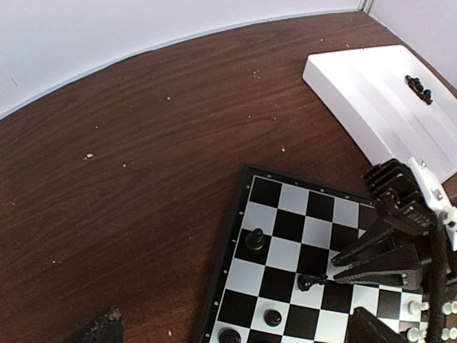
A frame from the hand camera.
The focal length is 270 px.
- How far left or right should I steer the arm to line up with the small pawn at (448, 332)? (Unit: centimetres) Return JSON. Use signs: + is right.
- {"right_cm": 22.0}
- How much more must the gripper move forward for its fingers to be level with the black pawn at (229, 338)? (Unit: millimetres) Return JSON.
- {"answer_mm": 80}
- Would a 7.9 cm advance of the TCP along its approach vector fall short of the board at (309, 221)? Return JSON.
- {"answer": true}
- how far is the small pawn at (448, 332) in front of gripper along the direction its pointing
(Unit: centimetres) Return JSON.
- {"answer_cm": 5.3}
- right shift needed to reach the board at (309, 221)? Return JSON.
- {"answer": true}
